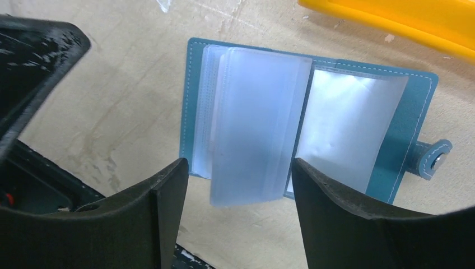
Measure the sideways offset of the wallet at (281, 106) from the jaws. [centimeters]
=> The left/right gap between the gripper fingers and the wallet at (281, 106) measures 2.5 centimeters to the right.
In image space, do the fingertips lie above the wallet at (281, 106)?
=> No.
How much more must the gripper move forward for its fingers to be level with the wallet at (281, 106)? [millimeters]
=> Measured along the approach axis, the fingertips are short of the wallet at (281, 106) by 22 millimeters.
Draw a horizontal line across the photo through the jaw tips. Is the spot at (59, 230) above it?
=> No.
